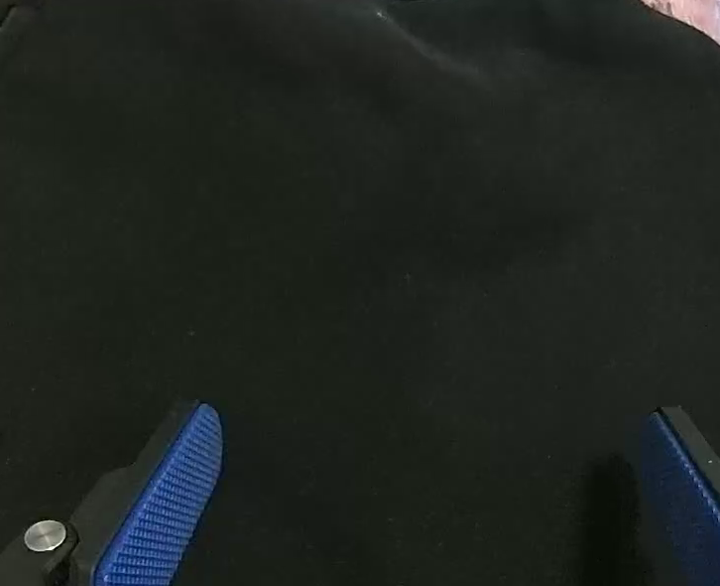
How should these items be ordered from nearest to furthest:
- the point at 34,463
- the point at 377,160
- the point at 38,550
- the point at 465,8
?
the point at 38,550
the point at 34,463
the point at 377,160
the point at 465,8

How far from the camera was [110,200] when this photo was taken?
14.2 cm

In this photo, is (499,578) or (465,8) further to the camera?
(465,8)

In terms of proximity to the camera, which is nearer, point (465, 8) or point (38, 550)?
point (38, 550)

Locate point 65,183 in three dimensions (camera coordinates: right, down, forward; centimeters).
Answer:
(-7.6, -2.6, 14.2)

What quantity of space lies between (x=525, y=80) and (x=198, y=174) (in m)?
0.10

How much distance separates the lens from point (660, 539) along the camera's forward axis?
112 millimetres

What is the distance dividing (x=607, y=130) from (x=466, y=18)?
0.06 m

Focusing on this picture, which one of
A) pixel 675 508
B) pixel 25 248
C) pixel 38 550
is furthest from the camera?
pixel 25 248

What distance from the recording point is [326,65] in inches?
6.62

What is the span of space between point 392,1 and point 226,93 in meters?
0.07

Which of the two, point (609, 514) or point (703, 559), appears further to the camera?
point (609, 514)

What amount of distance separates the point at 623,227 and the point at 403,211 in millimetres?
59

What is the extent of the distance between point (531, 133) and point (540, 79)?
2.6 cm

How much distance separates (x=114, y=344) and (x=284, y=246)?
0.05 m

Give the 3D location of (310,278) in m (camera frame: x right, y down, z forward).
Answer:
(-0.011, -0.003, 0.140)

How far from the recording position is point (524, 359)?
132mm

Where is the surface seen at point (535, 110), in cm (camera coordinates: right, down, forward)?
(5.2, -5.4, 17.0)

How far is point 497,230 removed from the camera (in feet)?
0.49

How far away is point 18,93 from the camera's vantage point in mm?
150

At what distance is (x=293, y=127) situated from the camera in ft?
0.53

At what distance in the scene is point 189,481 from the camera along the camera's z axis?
103mm

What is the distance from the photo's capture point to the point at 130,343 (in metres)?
0.13
